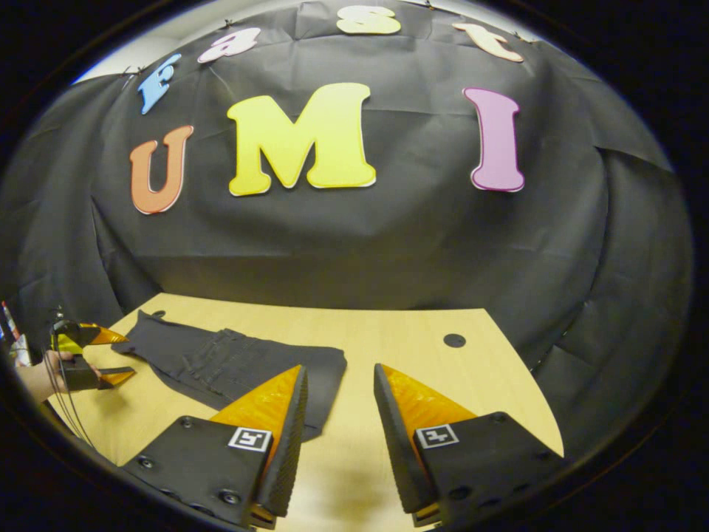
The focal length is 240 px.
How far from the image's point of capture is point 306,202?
56.6 centimetres

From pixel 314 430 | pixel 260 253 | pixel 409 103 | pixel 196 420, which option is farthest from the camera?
pixel 260 253

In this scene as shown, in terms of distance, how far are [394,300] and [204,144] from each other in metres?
0.789

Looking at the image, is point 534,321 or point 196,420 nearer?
point 196,420

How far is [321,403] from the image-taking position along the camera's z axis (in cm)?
34.3

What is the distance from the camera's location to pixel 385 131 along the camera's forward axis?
0.476 m

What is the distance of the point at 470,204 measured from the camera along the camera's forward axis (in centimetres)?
51.2

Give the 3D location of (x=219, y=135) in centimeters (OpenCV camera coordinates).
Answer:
(-38.1, -43.7, 51.0)

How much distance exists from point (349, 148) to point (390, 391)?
55.6 cm

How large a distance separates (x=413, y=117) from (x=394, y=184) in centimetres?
20.6

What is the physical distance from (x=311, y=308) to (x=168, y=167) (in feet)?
2.433

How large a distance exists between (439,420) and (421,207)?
52.6cm

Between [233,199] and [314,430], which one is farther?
[233,199]

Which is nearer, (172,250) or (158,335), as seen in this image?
(158,335)

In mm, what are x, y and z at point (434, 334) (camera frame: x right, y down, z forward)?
(208, 196, 563)

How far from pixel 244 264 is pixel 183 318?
318 mm

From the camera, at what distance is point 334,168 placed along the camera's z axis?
0.525 m

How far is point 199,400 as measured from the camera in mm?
311

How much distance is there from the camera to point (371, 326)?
61.5 centimetres

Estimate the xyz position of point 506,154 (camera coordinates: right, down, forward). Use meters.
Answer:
(0.369, -0.303, 0.423)

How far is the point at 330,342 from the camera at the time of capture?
552mm

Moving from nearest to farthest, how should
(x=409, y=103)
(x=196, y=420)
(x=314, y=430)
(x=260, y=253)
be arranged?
(x=196, y=420), (x=314, y=430), (x=409, y=103), (x=260, y=253)

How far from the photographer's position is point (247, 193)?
572 millimetres
